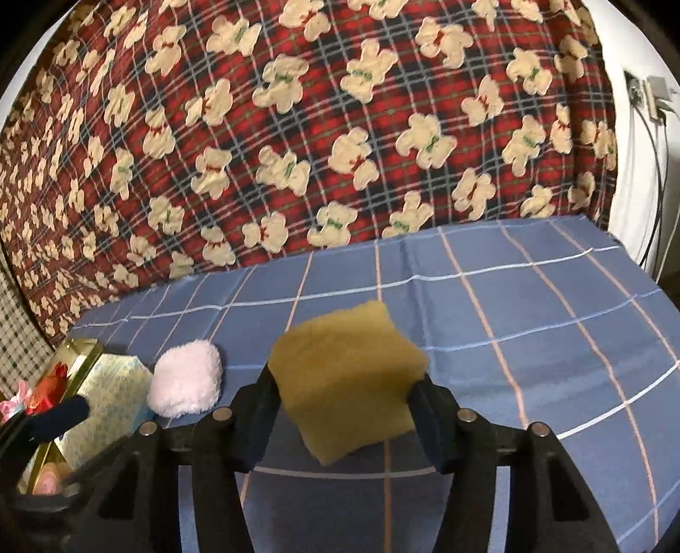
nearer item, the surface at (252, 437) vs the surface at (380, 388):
The surface at (252, 437)
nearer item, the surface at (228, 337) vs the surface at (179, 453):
The surface at (179, 453)
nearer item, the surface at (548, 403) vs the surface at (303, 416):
The surface at (303, 416)
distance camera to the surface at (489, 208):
13 inches
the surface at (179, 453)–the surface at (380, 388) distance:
3 inches
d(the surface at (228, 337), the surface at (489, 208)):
15 inches
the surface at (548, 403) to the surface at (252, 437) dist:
7 inches
